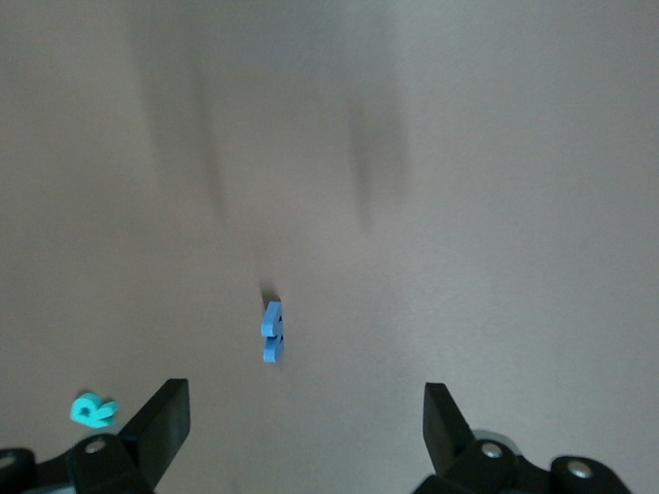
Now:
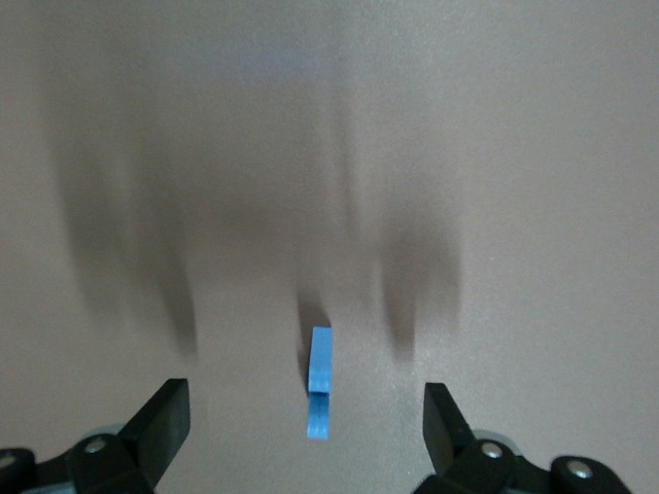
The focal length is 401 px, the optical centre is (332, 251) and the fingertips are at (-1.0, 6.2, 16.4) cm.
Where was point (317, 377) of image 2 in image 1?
[267, 328]
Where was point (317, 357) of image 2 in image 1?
[268, 317]
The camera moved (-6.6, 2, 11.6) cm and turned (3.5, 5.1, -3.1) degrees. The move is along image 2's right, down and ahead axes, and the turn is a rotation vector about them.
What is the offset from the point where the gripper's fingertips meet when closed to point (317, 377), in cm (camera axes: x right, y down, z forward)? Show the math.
Same point in image 1: (267, 328)
Lens distortion: small
With the camera's turn undone = (267, 328) rotated by (-3.5, -5.1, 3.1) degrees = (224, 351)
Parallax in x = 224 - 317 = -93 px
Pixels from centre = 224 - 332 = -108 px
Depth = (focal length * move right - pixels from centre * move ahead) / parallax = (401 * (-6.6) - (-108) * 11.6) / (-93) = (-2646.6 - (-1252.8)) / (-93) = -1393.8 / (-93) = 15.0 cm
Right of the camera = (x - centre x) * depth / focal length = (317 - 332) * 15.0 / 401 = -0.6 cm
Down from the camera = (y - centre y) * depth / focal length = (377 - 251) * 15.0 / 401 = 4.7 cm
Offset = (right, down, depth) - fingertips = (-0.6, 4.7, 15.0) - (-1.0, 6.2, 16.4) = (0.4, -1.5, -1.4) cm
Between the fingers? maybe
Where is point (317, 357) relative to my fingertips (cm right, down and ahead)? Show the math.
Same point in image 1: (268, 317)
Lens distortion: small
With the camera's turn undone = (268, 317) rotated by (-3.5, -5.1, 3.1) degrees = (225, 339)
Parallax in x = 225 - 317 = -92 px
Pixels from centre = 225 - 332 = -107 px
Depth = (focal length * move right - pixels from centre * move ahead) / parallax = (401 * (-6.6) - (-107) * 11.6) / (-92) = (-2646.6 - (-1241.2)) / (-92) = -1405.4 / (-92) = 15.3 cm
Right of the camera = (x - centre x) * depth / focal length = (317 - 332) * 15.3 / 401 = -0.6 cm
Down from the camera = (y - centre y) * depth / focal length = (357 - 251) * 15.3 / 401 = 4.0 cm
Offset = (right, down, depth) - fingertips = (-0.6, 4.0, 15.3) - (-1.0, 6.2, 16.4) = (0.4, -2.2, -1.1) cm
Between the fingers? no
